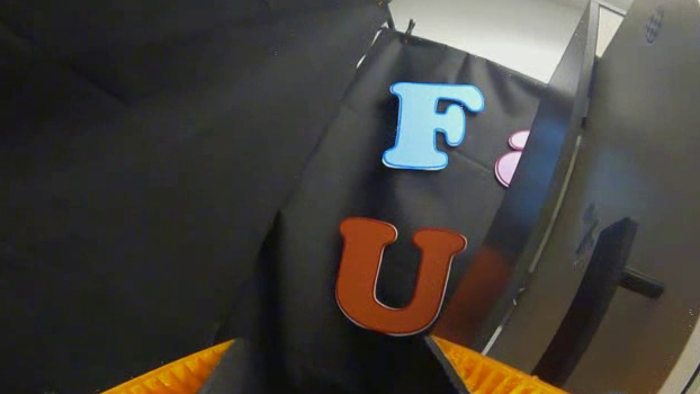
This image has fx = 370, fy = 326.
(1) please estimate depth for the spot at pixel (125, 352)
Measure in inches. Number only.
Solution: 22.0
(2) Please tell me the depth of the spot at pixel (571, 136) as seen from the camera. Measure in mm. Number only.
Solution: 341
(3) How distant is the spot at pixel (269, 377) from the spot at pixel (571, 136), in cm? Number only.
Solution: 92.3
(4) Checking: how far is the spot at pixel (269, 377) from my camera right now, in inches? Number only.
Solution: 33.4
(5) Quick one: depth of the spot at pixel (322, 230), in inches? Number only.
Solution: 37.4
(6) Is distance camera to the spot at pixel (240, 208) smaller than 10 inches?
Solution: nope
